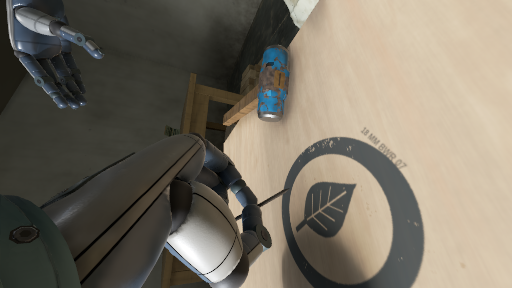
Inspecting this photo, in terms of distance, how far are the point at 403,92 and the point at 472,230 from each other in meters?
0.100

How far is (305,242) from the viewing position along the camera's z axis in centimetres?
22.9

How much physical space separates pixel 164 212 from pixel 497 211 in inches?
6.48

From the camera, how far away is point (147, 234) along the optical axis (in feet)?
0.189

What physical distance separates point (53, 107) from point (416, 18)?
3.726 metres

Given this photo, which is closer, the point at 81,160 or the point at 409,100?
the point at 409,100

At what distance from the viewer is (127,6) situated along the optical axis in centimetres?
265.6

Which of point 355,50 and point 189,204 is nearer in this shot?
point 189,204

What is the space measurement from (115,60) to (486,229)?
4221 millimetres

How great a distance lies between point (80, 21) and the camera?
279.5 cm

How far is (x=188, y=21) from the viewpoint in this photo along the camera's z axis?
9.475ft

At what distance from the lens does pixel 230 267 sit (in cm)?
8.7

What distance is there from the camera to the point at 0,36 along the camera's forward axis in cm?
214.0

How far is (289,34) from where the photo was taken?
1813mm

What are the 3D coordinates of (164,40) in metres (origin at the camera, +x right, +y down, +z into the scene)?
(-1.515, -1.714, 3.138)

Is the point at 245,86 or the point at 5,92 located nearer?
the point at 245,86

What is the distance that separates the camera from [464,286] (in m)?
0.108

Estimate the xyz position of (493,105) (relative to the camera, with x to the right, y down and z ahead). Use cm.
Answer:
(13.4, -2.2, 10.7)

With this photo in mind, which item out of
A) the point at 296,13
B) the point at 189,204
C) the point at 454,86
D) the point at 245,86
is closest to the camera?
the point at 189,204

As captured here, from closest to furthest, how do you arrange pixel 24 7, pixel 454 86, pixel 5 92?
pixel 454 86 < pixel 24 7 < pixel 5 92

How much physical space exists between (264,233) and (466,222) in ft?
0.392

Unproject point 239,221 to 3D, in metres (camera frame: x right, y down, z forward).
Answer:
(-0.038, 0.176, 0.431)

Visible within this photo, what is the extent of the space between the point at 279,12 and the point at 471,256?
8.182ft
